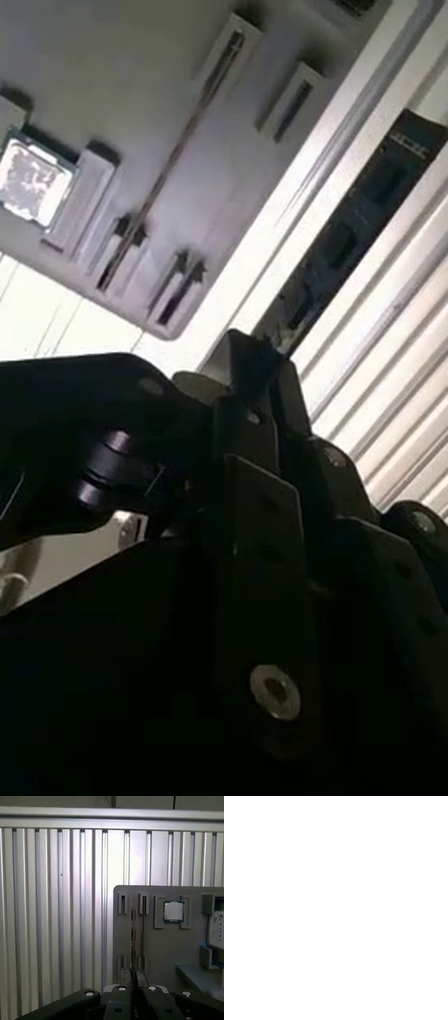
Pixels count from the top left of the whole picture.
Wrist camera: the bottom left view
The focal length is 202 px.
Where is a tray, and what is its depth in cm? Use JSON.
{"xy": [168, 949], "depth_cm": 36.4}
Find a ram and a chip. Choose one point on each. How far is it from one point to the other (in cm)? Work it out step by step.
Ram: at (135, 944), depth ≈ 35.9 cm
Chip: at (173, 911), depth ≈ 34.7 cm
Gap in the image plane ≈ 8.7 cm
Depth gap = 35.9 - 34.7 = 1.2 cm
Straight-line distance = √(gap in the image plane² + depth gap²) = √(8.7² + 1.2²) = 8.8 cm
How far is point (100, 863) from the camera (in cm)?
35.6
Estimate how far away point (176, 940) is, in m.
0.36
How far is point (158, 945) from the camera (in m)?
0.36
